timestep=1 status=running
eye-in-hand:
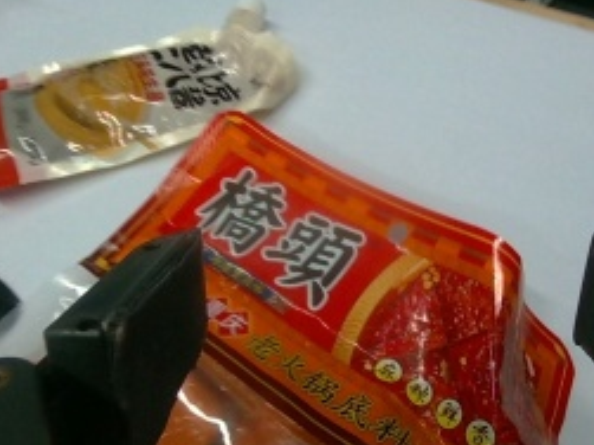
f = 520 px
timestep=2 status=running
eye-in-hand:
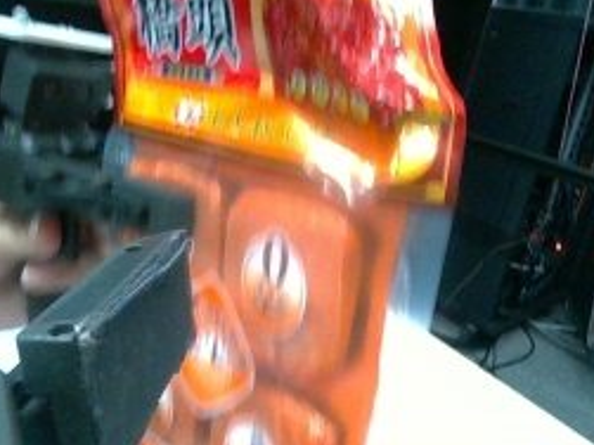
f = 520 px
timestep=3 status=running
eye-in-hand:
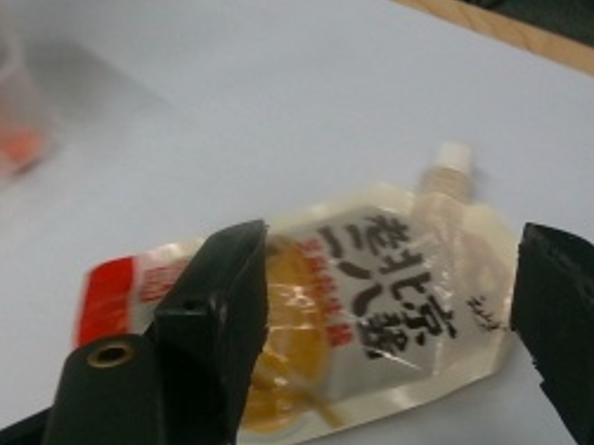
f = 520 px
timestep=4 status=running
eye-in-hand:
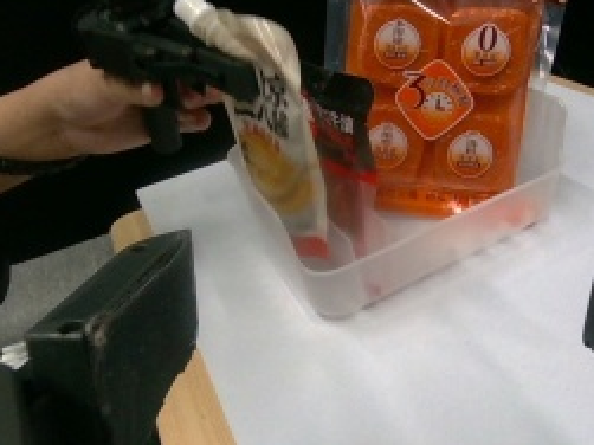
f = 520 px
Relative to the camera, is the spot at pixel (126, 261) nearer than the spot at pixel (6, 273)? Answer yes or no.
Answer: Yes.
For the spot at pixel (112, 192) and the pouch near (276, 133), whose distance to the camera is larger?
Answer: The spot at pixel (112, 192).
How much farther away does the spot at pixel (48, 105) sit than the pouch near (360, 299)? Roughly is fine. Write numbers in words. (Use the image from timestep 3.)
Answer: Twelve centimetres.
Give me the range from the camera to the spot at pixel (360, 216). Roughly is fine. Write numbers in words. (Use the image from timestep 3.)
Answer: Twenty-one centimetres.
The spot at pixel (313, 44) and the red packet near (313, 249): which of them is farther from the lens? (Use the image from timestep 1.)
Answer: The spot at pixel (313, 44).
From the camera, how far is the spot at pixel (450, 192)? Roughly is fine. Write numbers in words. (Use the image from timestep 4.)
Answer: Forty-two centimetres.
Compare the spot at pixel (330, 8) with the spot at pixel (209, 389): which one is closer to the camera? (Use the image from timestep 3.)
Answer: The spot at pixel (209, 389).
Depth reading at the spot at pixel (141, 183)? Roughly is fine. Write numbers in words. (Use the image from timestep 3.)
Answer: Twenty-five centimetres.
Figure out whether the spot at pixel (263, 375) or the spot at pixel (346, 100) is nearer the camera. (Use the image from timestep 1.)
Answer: The spot at pixel (263, 375).
